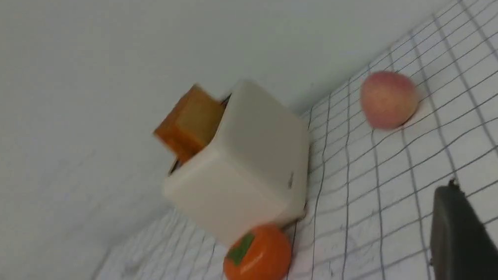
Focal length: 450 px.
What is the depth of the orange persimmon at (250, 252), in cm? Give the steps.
Real size: about 7.9 cm
Endpoints: (227, 252), (291, 252)
Apparent size = 291 - 227 = 64 px
Depth = focal length * real size / apparent size = 450 * 7.9 / 64 = 55.5 cm
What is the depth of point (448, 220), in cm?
9.3
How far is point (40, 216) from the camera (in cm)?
114.4
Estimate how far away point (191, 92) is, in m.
0.61
